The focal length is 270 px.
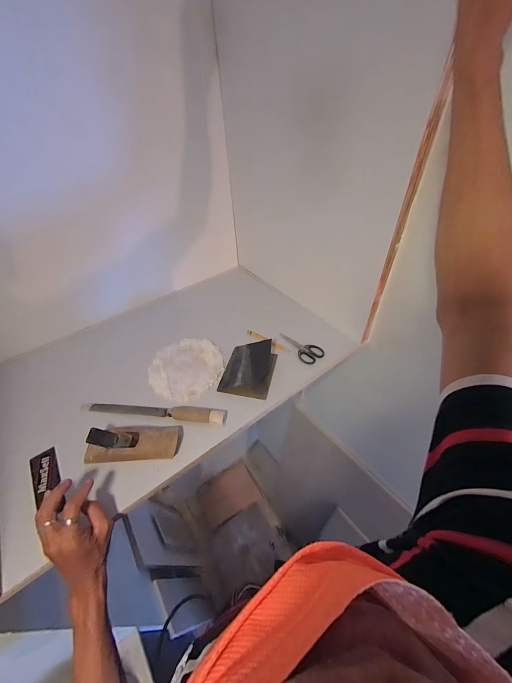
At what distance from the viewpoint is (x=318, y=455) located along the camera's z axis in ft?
4.364

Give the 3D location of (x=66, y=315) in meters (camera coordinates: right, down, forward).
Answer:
(-0.500, -0.070, 0.718)

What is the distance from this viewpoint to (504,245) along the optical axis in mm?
262

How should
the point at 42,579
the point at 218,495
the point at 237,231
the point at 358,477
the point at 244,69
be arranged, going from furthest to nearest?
the point at 218,495 > the point at 358,477 > the point at 237,231 > the point at 244,69 > the point at 42,579

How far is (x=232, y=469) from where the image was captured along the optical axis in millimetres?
2005

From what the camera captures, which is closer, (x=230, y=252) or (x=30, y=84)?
(x=30, y=84)

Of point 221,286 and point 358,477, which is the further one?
point 358,477

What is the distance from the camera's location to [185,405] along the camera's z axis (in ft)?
1.949

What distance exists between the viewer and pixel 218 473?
1974 millimetres

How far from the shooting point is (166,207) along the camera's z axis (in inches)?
31.81

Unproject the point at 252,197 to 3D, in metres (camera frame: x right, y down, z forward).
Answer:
(-0.013, -0.472, 0.889)

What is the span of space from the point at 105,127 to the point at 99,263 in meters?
0.316

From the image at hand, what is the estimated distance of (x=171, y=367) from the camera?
66.2 cm

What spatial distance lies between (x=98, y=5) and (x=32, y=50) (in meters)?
0.168

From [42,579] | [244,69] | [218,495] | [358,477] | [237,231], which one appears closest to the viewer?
[42,579]

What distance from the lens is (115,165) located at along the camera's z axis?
68.9 cm

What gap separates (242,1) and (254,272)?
25.47 inches

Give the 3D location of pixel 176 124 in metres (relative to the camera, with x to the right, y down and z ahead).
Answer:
(-0.210, -0.570, 0.713)

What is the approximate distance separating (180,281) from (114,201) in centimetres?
29.5

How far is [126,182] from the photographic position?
718 mm

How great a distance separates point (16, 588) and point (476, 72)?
0.838 meters

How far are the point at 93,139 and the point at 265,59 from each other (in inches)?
18.40

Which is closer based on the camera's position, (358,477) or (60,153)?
(60,153)
